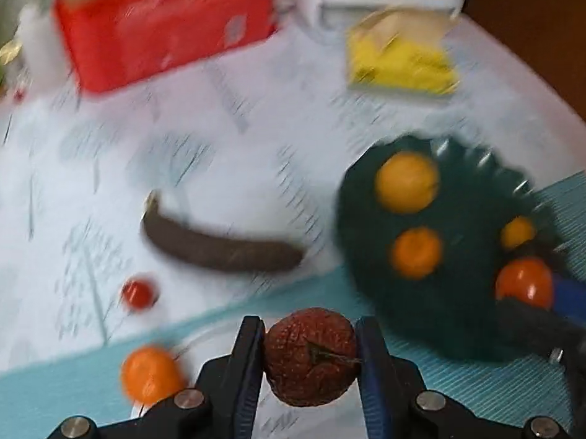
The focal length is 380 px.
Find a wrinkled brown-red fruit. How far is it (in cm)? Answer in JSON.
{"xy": [303, 376], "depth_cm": 10.2}
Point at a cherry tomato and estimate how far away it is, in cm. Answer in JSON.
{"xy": [138, 292], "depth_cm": 26.7}
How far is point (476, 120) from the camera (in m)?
0.435
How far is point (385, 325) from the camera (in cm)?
26.3
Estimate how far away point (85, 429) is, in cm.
6.3
